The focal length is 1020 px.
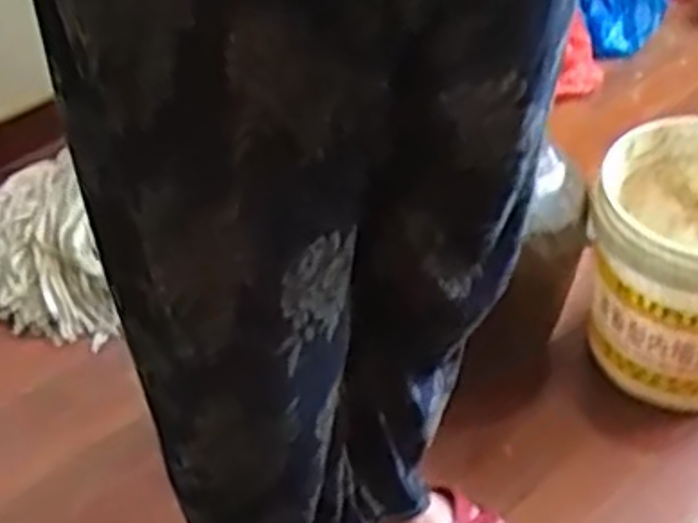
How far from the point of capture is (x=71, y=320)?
1364 mm

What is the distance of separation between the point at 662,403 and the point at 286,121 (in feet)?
2.657

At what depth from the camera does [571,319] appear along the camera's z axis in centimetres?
126.7

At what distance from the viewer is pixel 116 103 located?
0.590 m

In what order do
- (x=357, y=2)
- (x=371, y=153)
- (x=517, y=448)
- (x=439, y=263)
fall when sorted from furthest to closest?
(x=517, y=448) > (x=439, y=263) > (x=371, y=153) > (x=357, y=2)

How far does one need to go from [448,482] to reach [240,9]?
72.9 centimetres

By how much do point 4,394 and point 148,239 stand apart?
0.751 m

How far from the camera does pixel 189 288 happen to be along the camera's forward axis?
63.0 cm

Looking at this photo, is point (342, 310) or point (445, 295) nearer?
point (342, 310)

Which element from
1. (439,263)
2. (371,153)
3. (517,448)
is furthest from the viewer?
(517,448)

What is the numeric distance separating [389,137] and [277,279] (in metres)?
0.111

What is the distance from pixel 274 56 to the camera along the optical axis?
1.786ft

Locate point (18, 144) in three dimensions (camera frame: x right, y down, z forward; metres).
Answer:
(-0.494, -0.175, 1.541)

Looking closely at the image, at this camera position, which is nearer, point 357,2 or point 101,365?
point 357,2

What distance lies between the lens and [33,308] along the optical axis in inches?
54.23

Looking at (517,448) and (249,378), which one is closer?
(249,378)

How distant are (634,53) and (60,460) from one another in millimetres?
1141

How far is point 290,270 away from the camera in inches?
24.69

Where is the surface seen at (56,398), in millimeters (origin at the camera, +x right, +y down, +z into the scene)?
(-363, 170, 1279)

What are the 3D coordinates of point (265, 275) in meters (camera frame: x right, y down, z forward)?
(-0.050, 0.009, 0.617)

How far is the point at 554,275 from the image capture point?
1107 mm

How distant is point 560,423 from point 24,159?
875mm

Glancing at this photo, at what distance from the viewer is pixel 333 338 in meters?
0.705
